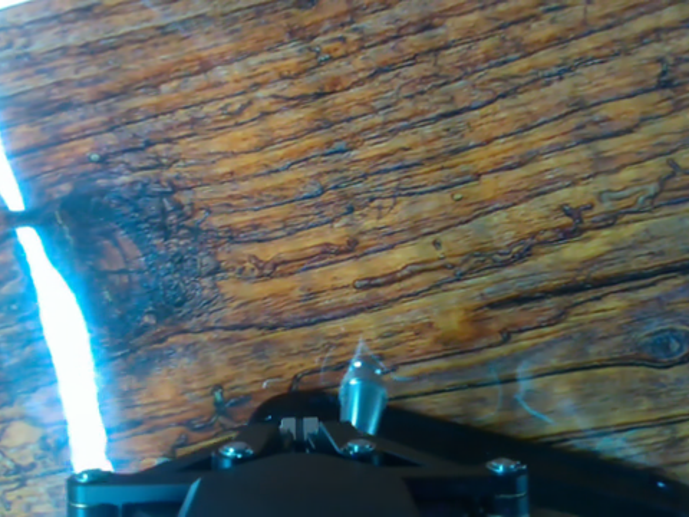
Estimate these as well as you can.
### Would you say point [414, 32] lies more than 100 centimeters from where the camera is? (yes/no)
No

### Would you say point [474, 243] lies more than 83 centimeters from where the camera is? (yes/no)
No

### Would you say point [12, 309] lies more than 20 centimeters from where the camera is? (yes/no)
Yes

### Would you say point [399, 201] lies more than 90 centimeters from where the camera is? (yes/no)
No

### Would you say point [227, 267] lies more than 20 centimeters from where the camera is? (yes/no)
Yes

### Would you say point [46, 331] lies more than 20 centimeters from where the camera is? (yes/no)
Yes

